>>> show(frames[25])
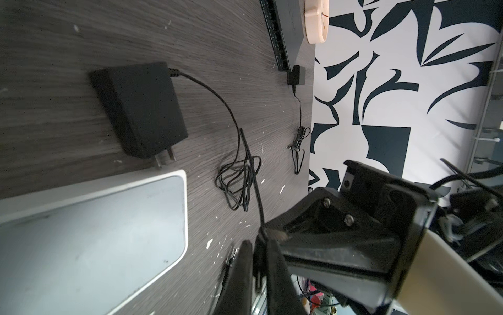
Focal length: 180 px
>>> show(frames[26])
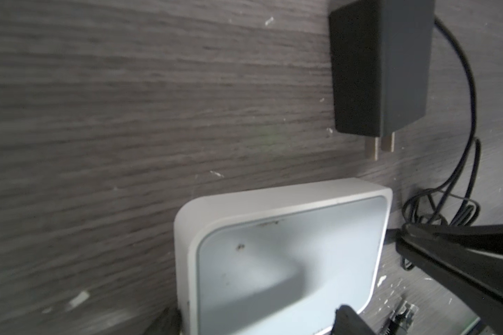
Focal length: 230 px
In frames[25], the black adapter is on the left.
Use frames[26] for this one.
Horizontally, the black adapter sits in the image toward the right.
